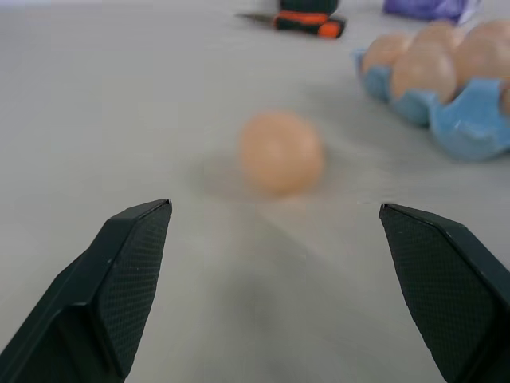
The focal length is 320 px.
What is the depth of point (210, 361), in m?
0.09
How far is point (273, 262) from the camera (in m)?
0.14
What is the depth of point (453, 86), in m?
0.21
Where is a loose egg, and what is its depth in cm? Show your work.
Pixel: (280, 152)
Edges: (239, 154), (323, 154)
Apparent size = 323 - 239 = 84 px
Physical size ~ 4.3 cm
Depth = focal length * physical size / apparent size = 320 * 4.3 / 84 = 16.4 cm
